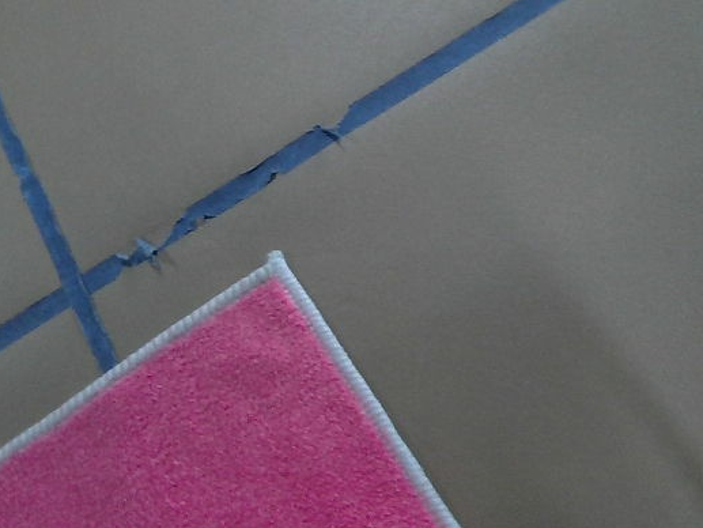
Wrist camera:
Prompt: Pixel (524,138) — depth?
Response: Roughly 0.240 m from the viewpoint.

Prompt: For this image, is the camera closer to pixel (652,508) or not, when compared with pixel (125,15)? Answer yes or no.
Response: Yes

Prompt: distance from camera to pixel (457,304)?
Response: Close to 0.237 m.

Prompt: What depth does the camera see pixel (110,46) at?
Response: Looks like 0.282 m.

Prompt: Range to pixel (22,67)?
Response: Around 0.290 m.

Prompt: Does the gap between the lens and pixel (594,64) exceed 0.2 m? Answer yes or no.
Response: Yes

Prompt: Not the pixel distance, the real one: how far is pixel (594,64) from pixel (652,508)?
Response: 0.159 m or so.

